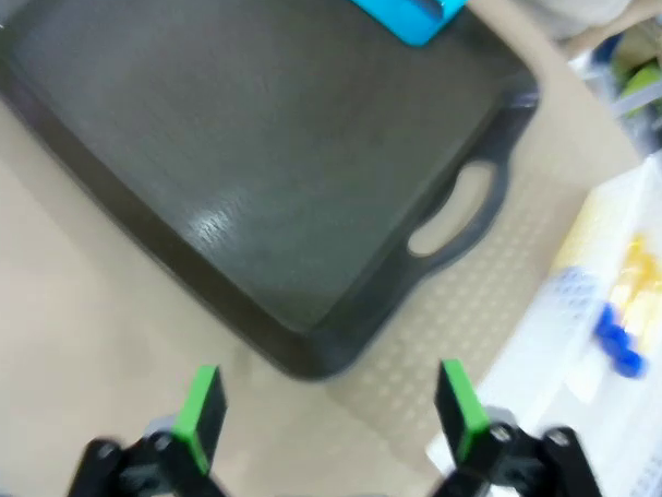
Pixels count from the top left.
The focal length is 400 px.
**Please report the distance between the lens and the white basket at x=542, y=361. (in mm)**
It's roughly 209 millimetres from the lens.

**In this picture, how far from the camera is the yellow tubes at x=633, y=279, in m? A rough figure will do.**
Somewhere near 0.27 metres.

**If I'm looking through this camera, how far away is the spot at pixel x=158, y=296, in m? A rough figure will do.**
Approximately 0.21 metres.

